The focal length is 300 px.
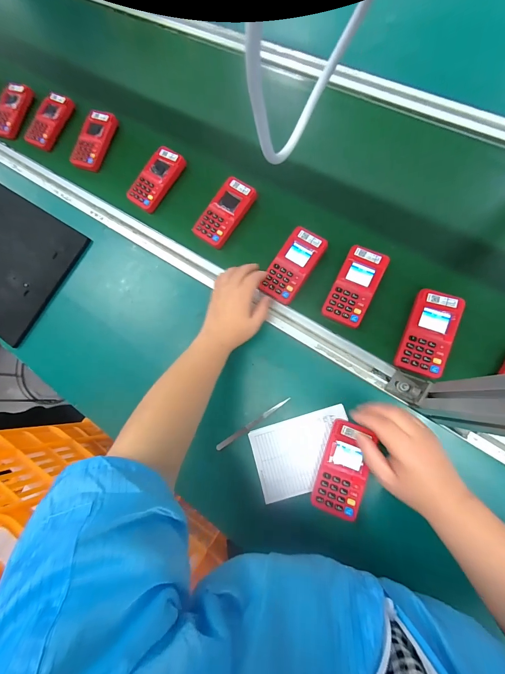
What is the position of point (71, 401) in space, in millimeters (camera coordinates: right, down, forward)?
(-320, 113, 533)

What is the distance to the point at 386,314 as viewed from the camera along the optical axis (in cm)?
52.4

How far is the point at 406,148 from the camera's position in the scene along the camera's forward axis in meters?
0.549

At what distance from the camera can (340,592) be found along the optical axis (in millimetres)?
240

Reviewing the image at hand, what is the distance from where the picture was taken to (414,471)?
0.301m

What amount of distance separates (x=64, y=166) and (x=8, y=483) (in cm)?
58.0

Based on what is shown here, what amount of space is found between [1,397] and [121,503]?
4.761ft

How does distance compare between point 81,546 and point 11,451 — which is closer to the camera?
point 81,546

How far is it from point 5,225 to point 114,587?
2.221 feet

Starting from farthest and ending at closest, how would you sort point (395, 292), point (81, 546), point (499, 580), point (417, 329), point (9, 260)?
point (9, 260)
point (395, 292)
point (417, 329)
point (499, 580)
point (81, 546)

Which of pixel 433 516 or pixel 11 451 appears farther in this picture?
pixel 11 451

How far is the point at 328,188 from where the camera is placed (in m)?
0.529

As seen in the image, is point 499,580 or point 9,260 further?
point 9,260

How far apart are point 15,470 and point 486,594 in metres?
0.564

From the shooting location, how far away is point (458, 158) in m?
0.512

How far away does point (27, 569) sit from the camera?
0.192 meters

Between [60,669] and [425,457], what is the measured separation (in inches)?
12.20

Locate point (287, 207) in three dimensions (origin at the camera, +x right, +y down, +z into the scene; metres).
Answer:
(0.063, -0.230, 0.534)

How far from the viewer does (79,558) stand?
0.193 meters

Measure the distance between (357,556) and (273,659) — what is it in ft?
1.411

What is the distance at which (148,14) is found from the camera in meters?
0.639

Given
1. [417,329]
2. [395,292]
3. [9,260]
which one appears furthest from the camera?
[9,260]

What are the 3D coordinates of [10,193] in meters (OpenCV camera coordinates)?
(-0.481, -0.285, 0.599)
